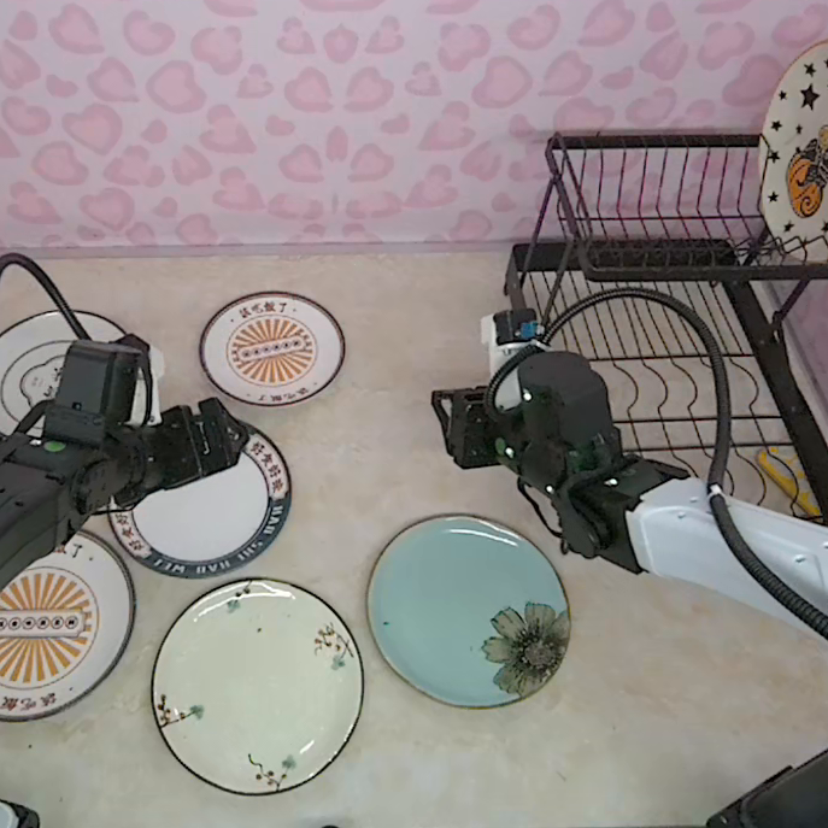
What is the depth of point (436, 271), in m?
1.202
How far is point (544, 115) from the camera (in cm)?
110.4
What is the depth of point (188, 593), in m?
0.918
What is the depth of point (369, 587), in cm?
90.5
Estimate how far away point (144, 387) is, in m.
0.737
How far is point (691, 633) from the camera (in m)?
0.897
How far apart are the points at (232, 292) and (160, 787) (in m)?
0.592
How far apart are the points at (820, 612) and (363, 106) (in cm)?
78.0
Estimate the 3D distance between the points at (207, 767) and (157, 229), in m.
0.701
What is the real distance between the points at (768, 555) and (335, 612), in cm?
45.0
